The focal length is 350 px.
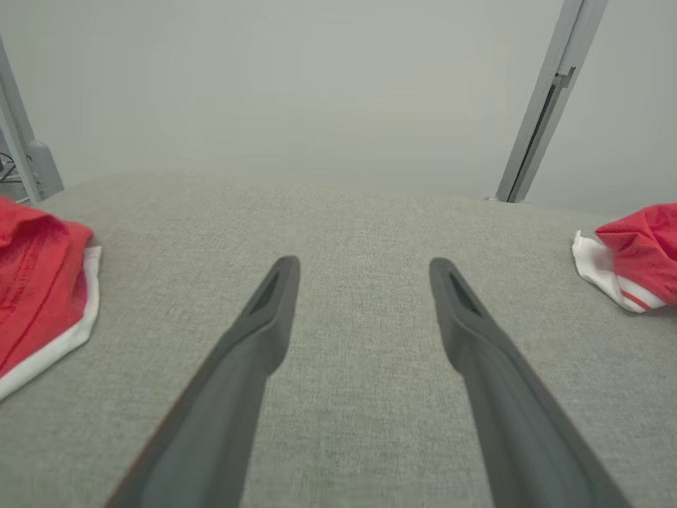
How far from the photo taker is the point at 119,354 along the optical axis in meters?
0.20

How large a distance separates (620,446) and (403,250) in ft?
0.61

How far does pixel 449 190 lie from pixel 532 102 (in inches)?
8.72

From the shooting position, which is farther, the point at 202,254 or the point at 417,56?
the point at 417,56

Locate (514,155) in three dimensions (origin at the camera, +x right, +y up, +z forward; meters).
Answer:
(0.350, 0.196, 0.654)

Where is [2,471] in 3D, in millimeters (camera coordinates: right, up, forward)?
(-142, -92, 154)

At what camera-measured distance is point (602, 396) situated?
0.18 metres

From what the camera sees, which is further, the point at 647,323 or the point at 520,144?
the point at 520,144

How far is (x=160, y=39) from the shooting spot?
610mm

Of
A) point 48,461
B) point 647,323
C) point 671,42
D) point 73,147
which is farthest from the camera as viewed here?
point 73,147

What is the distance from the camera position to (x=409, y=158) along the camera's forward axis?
2.232ft

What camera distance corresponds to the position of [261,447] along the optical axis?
16.2 cm

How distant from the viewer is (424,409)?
0.18 m

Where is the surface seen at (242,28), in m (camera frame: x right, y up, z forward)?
(-0.160, 0.376, 0.581)

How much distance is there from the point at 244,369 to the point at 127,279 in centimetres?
21.6

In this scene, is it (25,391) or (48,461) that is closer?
(48,461)

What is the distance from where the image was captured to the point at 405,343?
20.9cm

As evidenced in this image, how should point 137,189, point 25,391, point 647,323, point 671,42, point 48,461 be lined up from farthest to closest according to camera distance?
point 671,42 → point 137,189 → point 647,323 → point 25,391 → point 48,461

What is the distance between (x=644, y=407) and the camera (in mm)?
176

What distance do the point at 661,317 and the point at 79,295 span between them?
0.40 m

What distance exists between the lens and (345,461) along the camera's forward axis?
0.16 m

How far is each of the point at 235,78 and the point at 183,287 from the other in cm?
52.2

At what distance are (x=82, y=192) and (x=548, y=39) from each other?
2.264 ft
